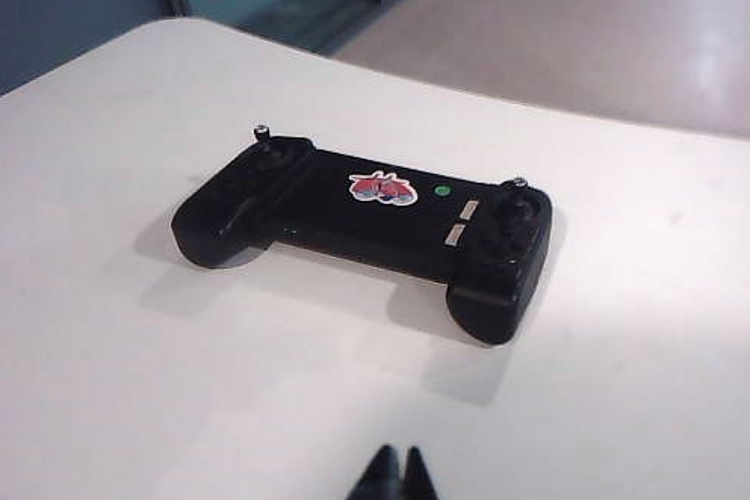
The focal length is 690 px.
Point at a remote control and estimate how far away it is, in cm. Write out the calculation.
Position in the image: (469, 236)
Opposite edges: (209, 181), (539, 270)
Size in pixels = √((539 - 209)² + (270 - 181)²) = 342 px
Actual size ≈ 21.4 cm
Depth = focal length · actual size / size in pixels = 690 · 21.4 / 342 = 43.2 cm
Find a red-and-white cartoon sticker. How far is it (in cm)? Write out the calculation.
Position in the image: (378, 185)
Opposite edges: (353, 182), (416, 192)
Size in pixels = √((416 - 353)² + (192 - 182)²) = 64 px
Actual size ≈ 4.3 cm
Depth = focal length · actual size / size in pixels = 690 · 4.3 / 64 = 46.4 cm
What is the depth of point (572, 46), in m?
2.485
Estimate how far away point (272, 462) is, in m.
0.323
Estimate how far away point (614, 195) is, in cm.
48.9
